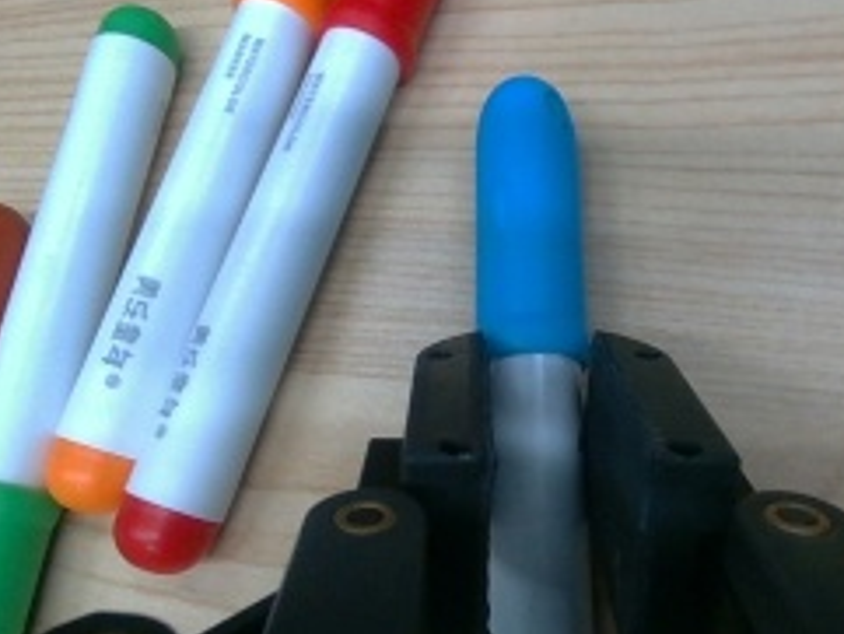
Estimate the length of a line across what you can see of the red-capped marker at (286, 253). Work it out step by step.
Actual size ≈ 1.3 cm
Edges: (239, 234), (320, 267)
Size in pixels = √((320 - 239)² + (267 - 234)²) = 87 px
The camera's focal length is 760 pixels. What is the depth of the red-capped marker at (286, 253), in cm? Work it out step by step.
Distance = focal length · actual size / size in pixels = 760 · 1.3 / 87 = 11.4 cm
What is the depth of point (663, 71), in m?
0.130
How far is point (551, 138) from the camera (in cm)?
10.1
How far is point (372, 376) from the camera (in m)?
0.124
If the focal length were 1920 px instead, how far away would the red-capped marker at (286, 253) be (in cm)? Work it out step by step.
Distance = focal length · actual size / size in pixels = 1920 · 1.3 / 87 = 28.7 cm
